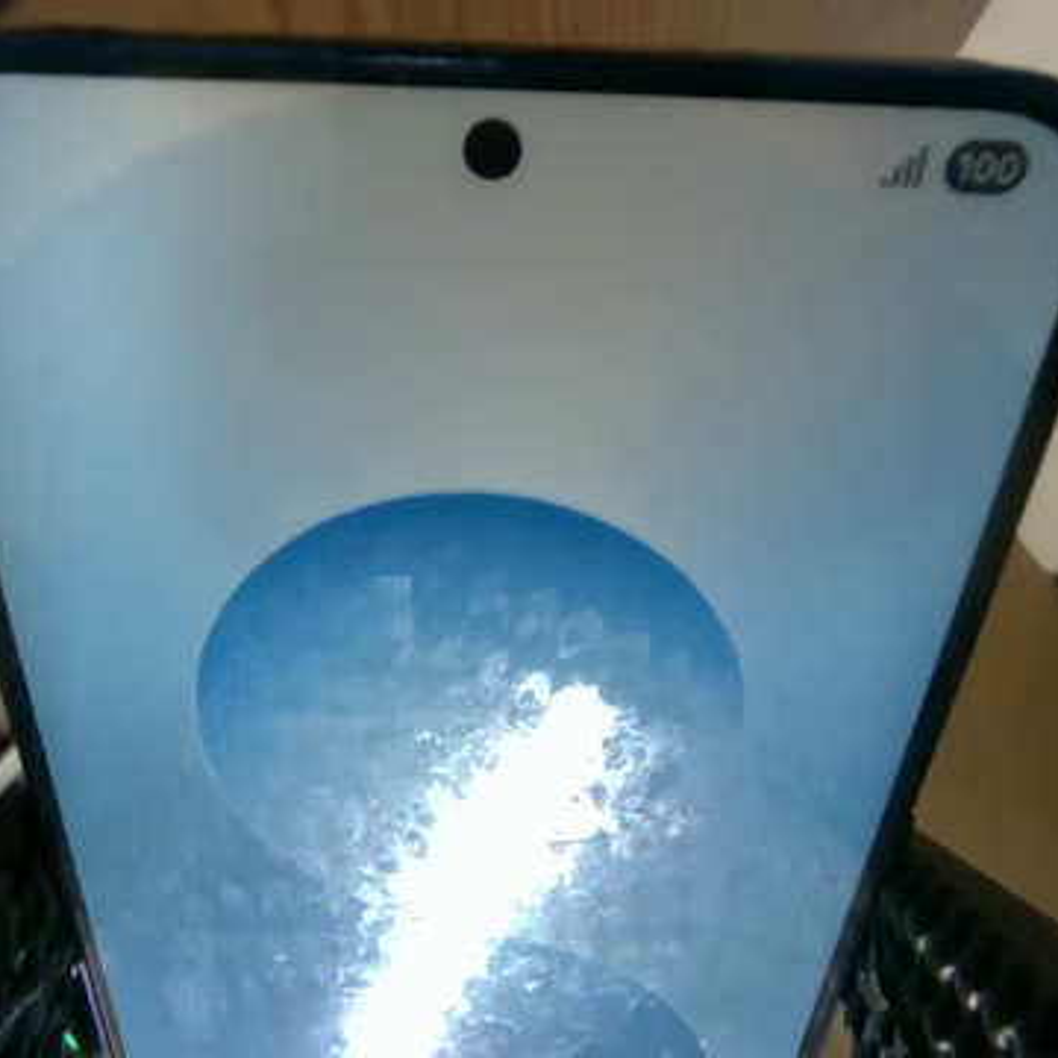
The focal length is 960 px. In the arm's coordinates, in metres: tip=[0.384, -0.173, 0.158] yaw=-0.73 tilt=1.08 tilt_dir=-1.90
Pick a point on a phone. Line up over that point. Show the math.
Phone: pixel (492, 371)
Going straight down, the gripper lands at: (459, 867)
Offset right in the image ≈ 0.025 m
Offset up in the image ≈ 0.038 m
Image right, in the arm's axes = (cos(yaw), sin(yaw)) = (cos(-0.73), sin(-0.73)) = (0.745, -0.667)
Image up, in the arm's axes = (-sin(yaw), cos(yaw)) = (0.667, 0.745)
Move = offset right × image right + offset up × image up = 0.025 × (0.745, -0.667) + 0.038 × (0.667, 0.745) = (0.044, 0.012) m
New position = tip + move = (0.384, -0.173) + (0.044, 0.012) = (0.428, -0.161) m
Length of the move = √(0.044² + 0.012²) = 0.046 m
Lined up before the move (within 0.02 m)? 0.046 ≥ 0.02, so no
